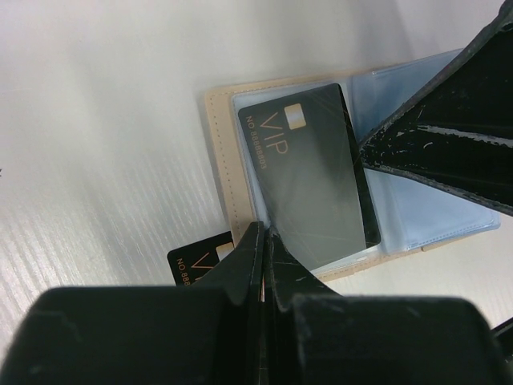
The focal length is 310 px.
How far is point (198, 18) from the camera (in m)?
0.145
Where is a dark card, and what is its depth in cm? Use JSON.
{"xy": [298, 134], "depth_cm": 15.1}
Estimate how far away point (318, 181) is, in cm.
15.3
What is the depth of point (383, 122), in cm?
14.4
